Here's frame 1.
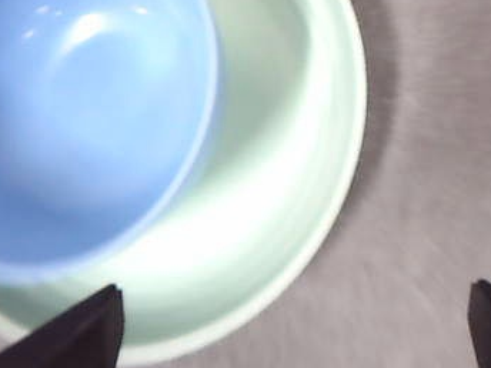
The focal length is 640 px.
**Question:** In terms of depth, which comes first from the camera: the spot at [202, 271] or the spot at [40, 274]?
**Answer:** the spot at [40, 274]

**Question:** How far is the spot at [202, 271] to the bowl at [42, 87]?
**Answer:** 11.4 cm

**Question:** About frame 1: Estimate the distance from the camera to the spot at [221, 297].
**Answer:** 25.3 cm

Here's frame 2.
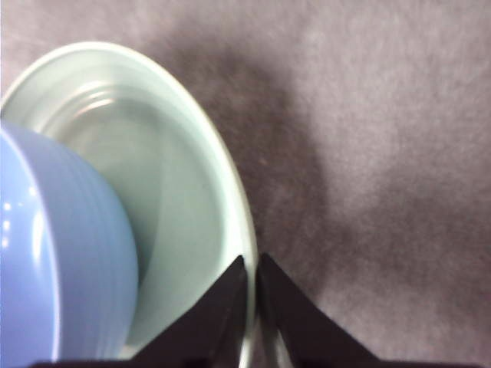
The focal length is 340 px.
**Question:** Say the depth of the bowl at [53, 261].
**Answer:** 10.3 cm

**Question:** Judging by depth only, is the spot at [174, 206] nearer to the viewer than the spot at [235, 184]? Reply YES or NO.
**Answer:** NO

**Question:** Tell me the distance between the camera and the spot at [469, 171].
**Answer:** 11.6 cm

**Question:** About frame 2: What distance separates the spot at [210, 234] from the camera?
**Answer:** 13.8 cm

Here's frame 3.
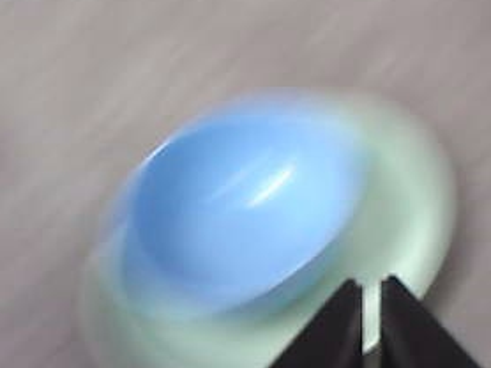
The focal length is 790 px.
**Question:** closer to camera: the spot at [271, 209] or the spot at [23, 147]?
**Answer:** the spot at [271, 209]

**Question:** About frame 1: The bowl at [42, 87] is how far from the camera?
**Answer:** 29.9 cm

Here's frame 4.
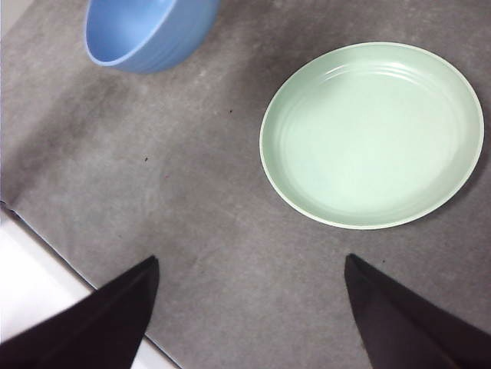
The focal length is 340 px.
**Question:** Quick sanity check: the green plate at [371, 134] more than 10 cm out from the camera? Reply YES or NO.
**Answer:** YES

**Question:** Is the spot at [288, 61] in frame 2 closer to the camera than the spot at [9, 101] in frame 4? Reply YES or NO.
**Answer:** YES

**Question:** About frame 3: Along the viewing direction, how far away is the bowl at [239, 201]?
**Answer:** 51.0 cm

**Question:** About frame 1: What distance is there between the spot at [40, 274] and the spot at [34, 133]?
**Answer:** 8.9 cm

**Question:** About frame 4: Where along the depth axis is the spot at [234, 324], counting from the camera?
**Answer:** 32.1 cm

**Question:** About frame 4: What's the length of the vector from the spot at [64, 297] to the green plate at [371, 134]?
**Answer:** 37.9 cm

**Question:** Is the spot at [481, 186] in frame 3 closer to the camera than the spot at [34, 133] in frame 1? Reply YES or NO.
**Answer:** NO

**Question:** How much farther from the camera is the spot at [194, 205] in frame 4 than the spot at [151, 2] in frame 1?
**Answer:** 10.0 cm

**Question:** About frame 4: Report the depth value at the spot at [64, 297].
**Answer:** 39.4 cm

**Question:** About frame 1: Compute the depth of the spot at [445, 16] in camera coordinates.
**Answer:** 25.2 cm

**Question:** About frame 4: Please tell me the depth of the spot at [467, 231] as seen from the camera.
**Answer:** 28.8 cm

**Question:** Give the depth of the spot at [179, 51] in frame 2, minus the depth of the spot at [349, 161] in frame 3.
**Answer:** -25.1 cm

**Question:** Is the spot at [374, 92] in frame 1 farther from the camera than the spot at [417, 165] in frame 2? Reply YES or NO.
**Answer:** YES

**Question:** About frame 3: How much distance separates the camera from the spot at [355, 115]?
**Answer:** 54.7 cm

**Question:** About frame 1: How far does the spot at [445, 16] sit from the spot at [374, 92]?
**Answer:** 4.2 cm

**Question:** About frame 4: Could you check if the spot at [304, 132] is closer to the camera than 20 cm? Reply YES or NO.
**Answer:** NO

